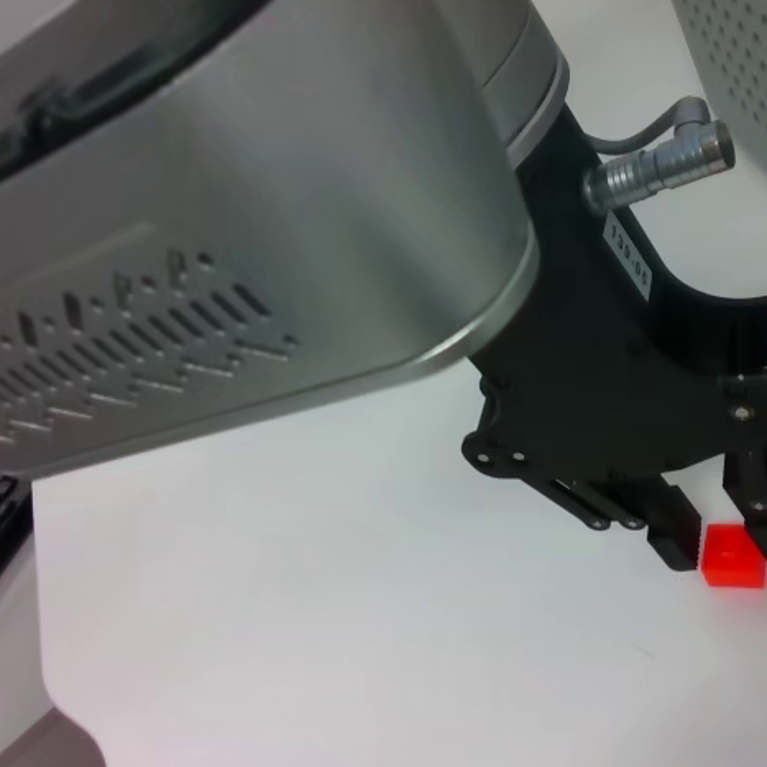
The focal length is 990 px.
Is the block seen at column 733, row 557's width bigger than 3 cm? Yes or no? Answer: no
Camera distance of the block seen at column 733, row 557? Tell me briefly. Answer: Its depth is about 28.0 cm.
